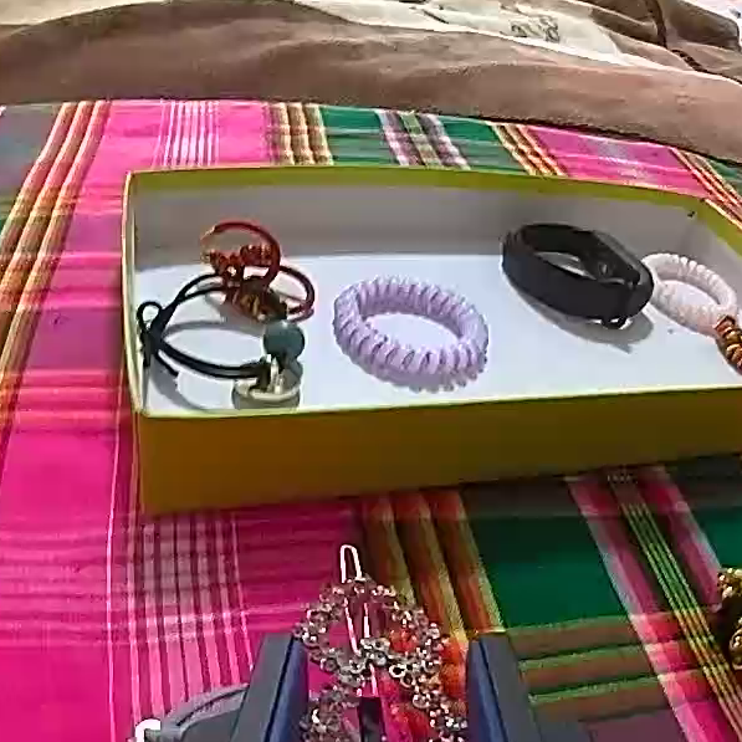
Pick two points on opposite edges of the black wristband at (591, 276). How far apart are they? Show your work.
Actual span: about 6.3 cm
Edge pixels: (502, 250), (649, 294)
Apparent span = sqrt((649 - 502)^2 + (294 - 250)^2) = 153 px
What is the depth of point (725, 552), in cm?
21.9
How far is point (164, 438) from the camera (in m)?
0.17
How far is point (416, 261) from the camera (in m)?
0.31
